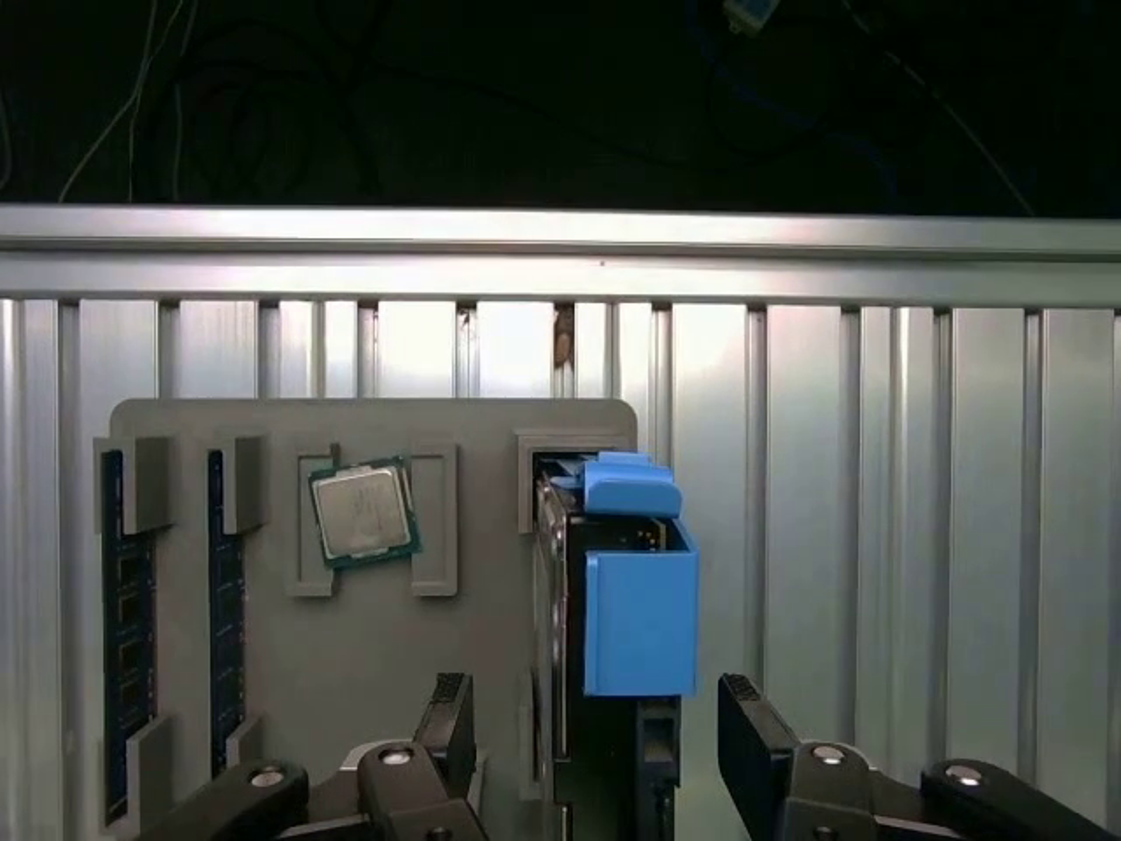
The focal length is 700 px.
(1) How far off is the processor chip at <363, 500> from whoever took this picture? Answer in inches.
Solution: 10.3 inches
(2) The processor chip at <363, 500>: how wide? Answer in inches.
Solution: 1.4 inches
